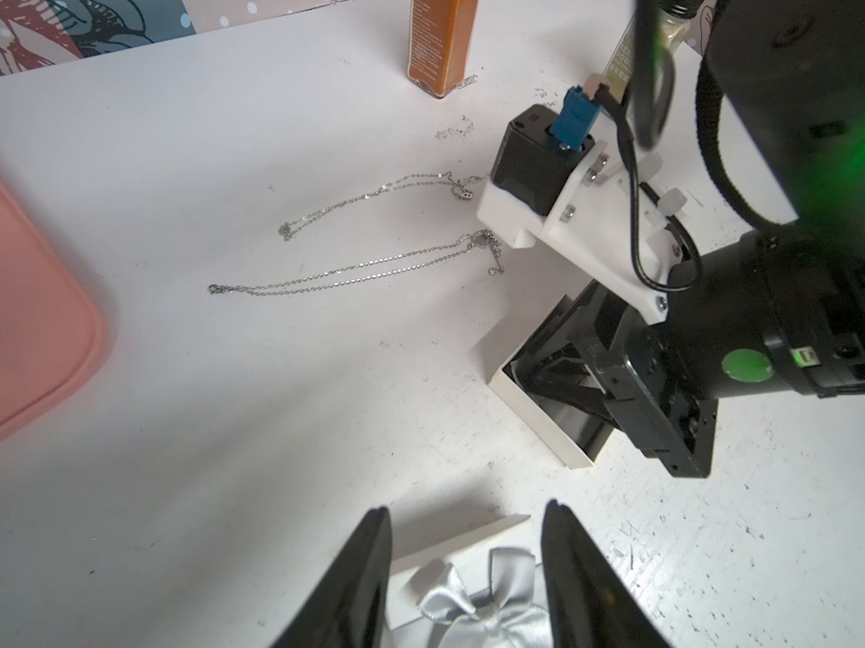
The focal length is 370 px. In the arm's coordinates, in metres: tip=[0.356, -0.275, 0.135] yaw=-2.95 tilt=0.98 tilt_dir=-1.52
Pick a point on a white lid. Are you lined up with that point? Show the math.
White lid: pixel (478, 611)
Going straight down, the gripper lands at: (421, 524)
Offset right in the picture: about 0.022 m
Offset up in the picture: about -0.031 m
Picture right, in the arm's axes = (cos(yaw), sin(yaw)) = (cos(-2.95), sin(-2.95)) = (-0.982, -0.190)
Picture up, in the arm's axes = (-sin(yaw), cos(yaw)) = (0.190, -0.982)
Move = offset right * picture right + offset up * picture up = 0.022 * (-0.982, -0.190) + (-0.031) * (0.190, -0.982) = (-0.027, 0.026) m
New position = tip + move = (0.356, -0.275) + (-0.027, 0.026) = (0.329, -0.249) m
Length of the move = sqrt((-0.027)^2 + 0.026^2) = 0.037 m
Lined up (within 0.02 m)? 0.037 >= 0.02, so no
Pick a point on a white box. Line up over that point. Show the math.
White box: pixel (539, 425)
Going straight down, the gripper lands at: (421, 524)
Offset right in the picture: about 0.069 m
Offset up in the picture: about 0.050 m
Picture right, in the arm's axes = (cos(yaw), sin(yaw)) = (cos(-2.95), sin(-2.95)) = (-0.982, -0.190)
Picture up, in the arm's axes = (-sin(yaw), cos(yaw)) = (0.190, -0.982)
Move = offset right * picture right + offset up * picture up = 0.069 * (-0.982, -0.190) + 0.050 * (0.190, -0.982) = (-0.058, -0.062) m
New position = tip + move = (0.356, -0.275) + (-0.058, -0.062) = (0.298, -0.337) m
Length of the move = sqrt((-0.058)^2 + (-0.062)^2) = 0.085 m
Lined up already (within 0.02 m)? 0.085 >= 0.02, so no
